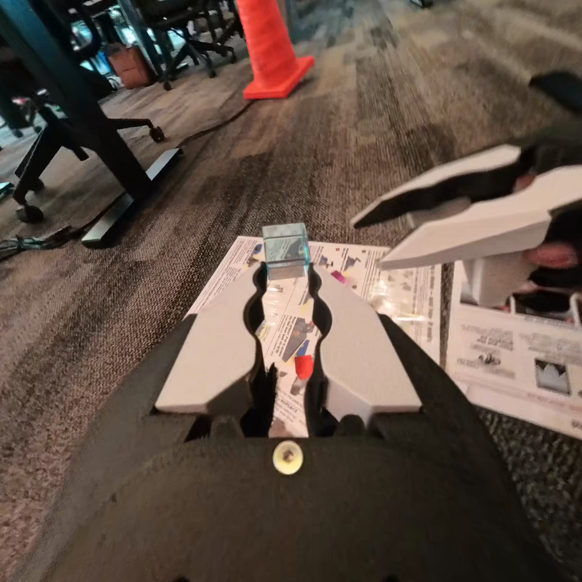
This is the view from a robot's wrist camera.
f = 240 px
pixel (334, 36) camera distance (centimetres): 191
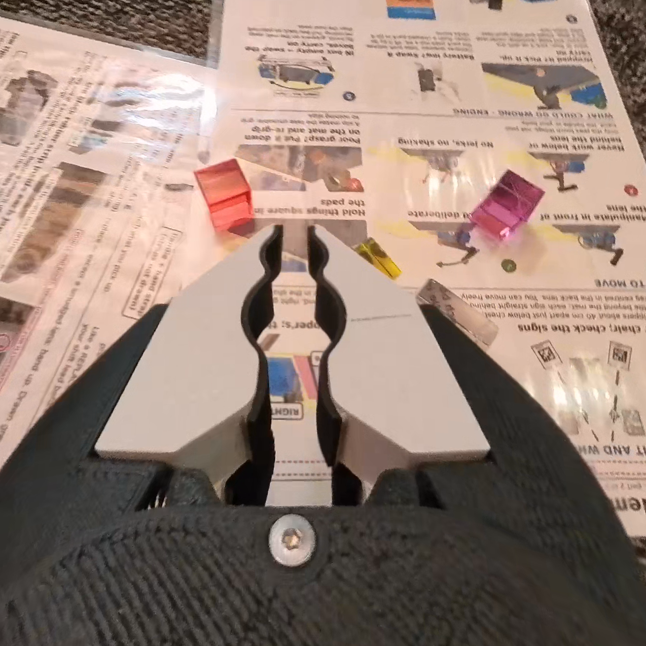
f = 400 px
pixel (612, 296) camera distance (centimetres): 24
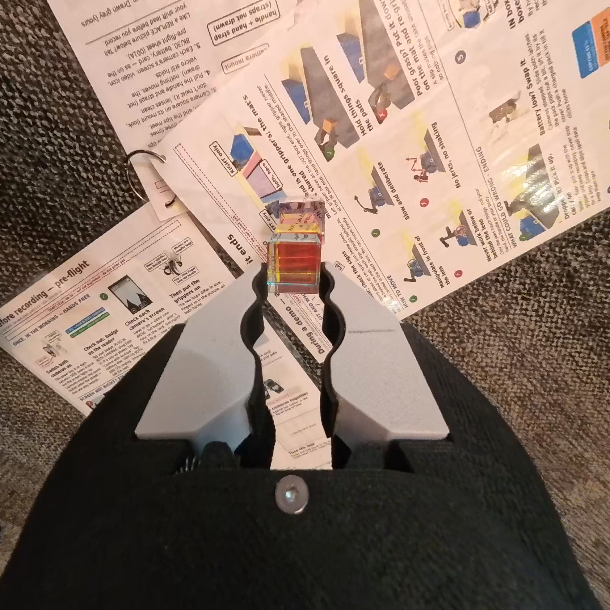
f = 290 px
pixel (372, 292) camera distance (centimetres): 32
